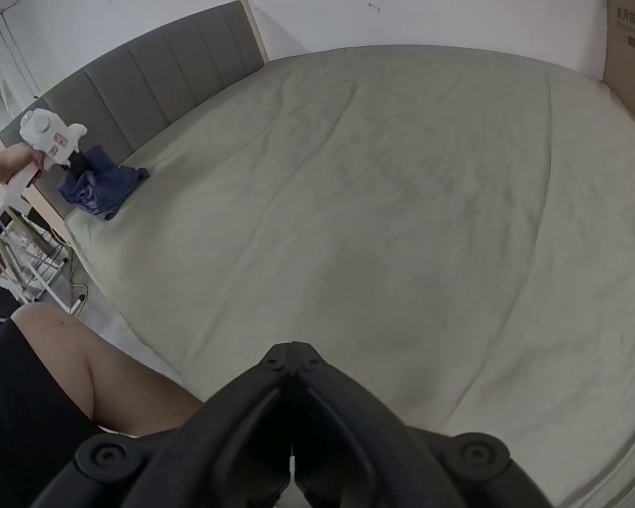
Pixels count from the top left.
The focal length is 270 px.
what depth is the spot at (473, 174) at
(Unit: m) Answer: 0.288
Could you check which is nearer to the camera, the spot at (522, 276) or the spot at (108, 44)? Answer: spot at (522, 276)
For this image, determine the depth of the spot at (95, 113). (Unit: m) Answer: 0.536
